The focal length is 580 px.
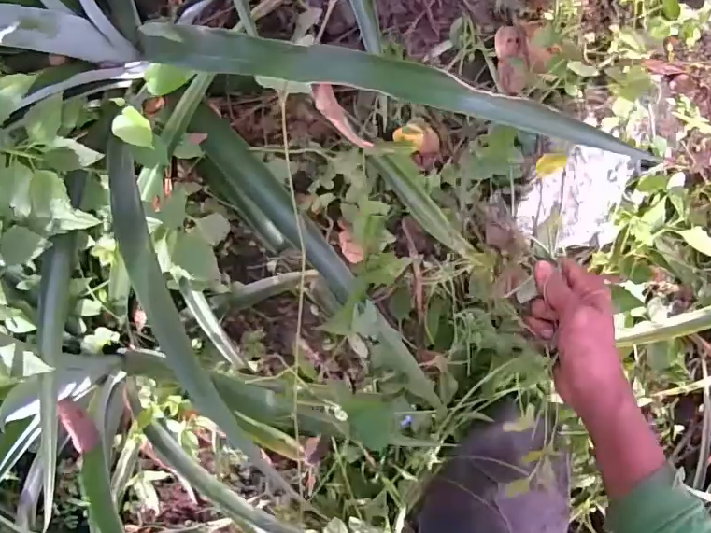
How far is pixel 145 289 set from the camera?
1.636ft

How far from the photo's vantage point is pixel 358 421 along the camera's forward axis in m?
0.524

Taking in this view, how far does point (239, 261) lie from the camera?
815 millimetres

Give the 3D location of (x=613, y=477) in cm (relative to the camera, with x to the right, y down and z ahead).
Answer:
(20.6, 16.8, 40.4)

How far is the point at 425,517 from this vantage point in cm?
55.2

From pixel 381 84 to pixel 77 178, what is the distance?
0.448 meters

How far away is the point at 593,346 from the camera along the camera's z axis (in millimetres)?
422

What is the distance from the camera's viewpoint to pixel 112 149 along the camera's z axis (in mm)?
591

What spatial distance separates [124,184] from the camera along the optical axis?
545 millimetres

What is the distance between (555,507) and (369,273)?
412 mm

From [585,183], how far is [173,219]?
1.553 ft

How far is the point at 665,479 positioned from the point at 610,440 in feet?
0.185

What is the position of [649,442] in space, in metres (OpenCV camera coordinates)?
(0.232, 0.136, 0.395)

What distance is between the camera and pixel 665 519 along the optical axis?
35.8cm

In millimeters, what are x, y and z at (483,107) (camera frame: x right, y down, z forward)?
(68, -88, 301)

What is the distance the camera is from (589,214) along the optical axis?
66.8 centimetres
